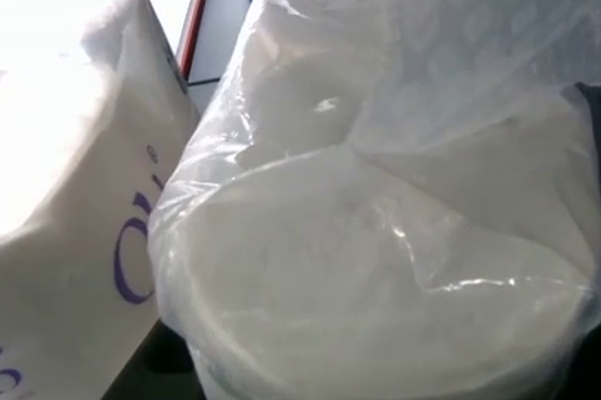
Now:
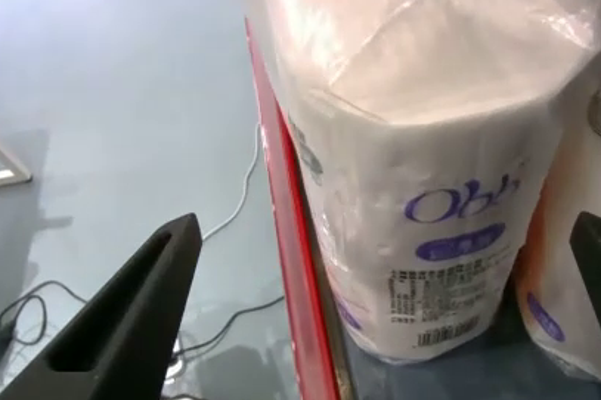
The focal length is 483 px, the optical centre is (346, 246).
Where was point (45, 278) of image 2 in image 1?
hidden
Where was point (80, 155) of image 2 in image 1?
hidden
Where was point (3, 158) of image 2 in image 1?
hidden
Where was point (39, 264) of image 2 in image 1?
hidden
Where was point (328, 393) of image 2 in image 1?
out of view
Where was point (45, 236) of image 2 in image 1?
hidden
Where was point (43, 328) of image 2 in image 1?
out of view
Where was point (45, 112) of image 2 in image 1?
hidden
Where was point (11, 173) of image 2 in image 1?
hidden
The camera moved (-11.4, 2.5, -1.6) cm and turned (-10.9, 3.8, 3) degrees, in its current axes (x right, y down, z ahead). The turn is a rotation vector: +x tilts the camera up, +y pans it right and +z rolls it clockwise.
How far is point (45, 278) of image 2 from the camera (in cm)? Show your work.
Same point in image 1: hidden, so can't triangulate
Depth by eye ~ 129.4 cm
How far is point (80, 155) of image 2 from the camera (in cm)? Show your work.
Same point in image 1: hidden, so can't triangulate
Depth by eye ~ 147.6 cm
